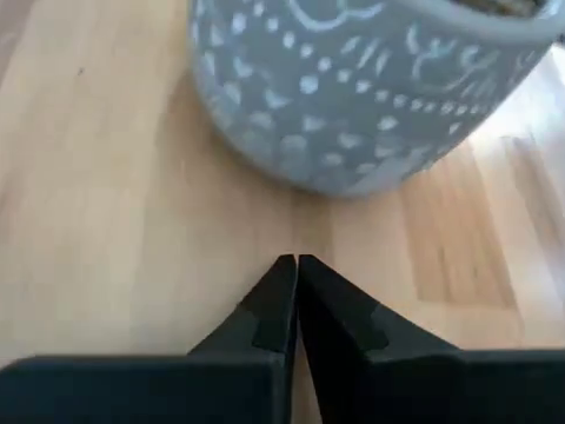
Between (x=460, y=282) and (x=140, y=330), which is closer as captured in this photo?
(x=140, y=330)

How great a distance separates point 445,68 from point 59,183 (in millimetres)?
91

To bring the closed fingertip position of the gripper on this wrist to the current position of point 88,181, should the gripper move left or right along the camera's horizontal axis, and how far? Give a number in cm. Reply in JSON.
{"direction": "left", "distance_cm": 5.5}

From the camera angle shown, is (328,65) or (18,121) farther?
(18,121)

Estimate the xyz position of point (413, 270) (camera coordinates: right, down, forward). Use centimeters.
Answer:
(4.0, 1.8, 12.1)

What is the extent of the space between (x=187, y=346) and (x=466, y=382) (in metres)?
0.068

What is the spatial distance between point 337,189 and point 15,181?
8.2 centimetres

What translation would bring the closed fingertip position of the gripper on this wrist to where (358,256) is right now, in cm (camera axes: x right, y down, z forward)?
(1.8, -0.5, 0.6)

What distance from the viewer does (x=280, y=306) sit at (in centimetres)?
7.4

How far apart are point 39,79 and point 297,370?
0.104m

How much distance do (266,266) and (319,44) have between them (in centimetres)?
5.8

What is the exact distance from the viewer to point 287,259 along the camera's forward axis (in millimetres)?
106

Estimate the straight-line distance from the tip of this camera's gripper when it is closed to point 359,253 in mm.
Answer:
21

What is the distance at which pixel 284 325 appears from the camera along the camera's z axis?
0.067 metres

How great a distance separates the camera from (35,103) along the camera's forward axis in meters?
0.099

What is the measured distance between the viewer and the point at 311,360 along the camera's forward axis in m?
0.086

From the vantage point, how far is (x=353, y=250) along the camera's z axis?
0.382ft

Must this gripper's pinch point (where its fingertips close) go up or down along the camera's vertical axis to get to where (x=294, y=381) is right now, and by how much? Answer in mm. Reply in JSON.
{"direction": "down", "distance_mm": 21}

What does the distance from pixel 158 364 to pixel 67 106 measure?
9.5cm

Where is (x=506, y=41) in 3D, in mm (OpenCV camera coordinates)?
(39, -30, 69)

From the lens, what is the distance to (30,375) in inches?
1.27

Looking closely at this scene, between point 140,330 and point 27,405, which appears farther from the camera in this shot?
point 140,330

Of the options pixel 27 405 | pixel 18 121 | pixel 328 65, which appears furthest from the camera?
pixel 18 121

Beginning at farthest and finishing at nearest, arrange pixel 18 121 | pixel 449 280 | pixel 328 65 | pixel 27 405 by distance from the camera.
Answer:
1. pixel 449 280
2. pixel 18 121
3. pixel 328 65
4. pixel 27 405

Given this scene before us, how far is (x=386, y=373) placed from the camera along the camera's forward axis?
0.050 m

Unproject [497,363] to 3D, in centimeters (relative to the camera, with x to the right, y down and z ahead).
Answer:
(2.0, 1.4, 3.6)

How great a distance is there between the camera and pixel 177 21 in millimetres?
131
